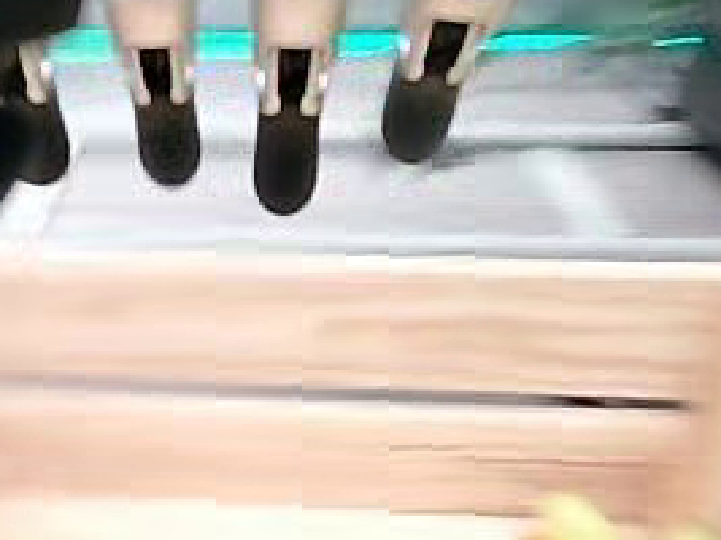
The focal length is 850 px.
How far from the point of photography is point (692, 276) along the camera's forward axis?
32.8 cm

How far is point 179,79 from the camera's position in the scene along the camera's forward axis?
0.156 metres

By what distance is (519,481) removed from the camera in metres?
0.361

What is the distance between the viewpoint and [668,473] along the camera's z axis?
36.2cm

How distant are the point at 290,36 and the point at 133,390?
20.6 cm

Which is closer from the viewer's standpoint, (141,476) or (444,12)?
(444,12)

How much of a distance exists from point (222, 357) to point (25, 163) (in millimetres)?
255

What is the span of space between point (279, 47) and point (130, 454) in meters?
0.230

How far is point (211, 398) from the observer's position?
0.326 m

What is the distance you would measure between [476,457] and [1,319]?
7.71 inches

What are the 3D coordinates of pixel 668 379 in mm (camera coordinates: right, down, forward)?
(111, 42, 344)

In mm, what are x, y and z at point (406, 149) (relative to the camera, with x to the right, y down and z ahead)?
(8, -23, 178)

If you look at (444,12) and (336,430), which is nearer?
(444,12)

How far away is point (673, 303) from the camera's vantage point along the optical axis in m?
0.330

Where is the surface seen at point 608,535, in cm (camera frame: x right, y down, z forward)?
(9.1, 10.1, 33.8)

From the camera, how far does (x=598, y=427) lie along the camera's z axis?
35.1 centimetres

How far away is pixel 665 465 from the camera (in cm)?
35.9

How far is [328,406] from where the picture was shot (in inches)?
13.13

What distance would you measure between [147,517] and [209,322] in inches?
3.87

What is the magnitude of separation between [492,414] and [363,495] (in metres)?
0.063
